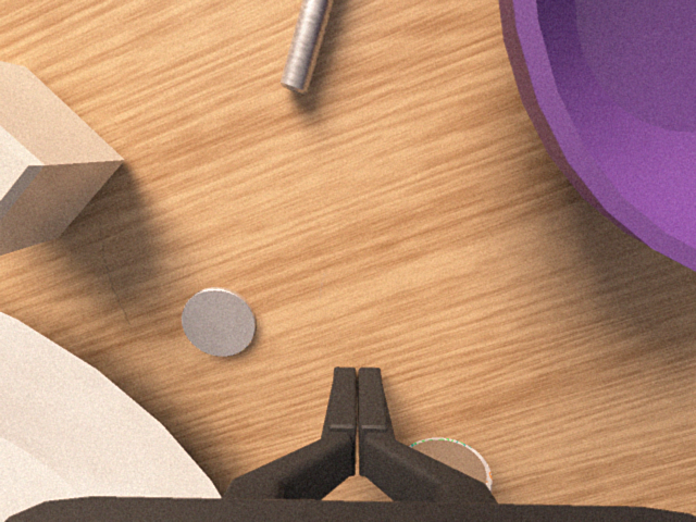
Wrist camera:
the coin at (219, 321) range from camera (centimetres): 10.8
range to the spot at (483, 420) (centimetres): 11.8
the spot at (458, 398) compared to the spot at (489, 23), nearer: spot at (489, 23)
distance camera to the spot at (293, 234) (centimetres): 10.2
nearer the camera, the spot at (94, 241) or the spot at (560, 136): spot at (560, 136)
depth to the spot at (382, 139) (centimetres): 9.5
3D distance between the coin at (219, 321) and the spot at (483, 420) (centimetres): 8.3
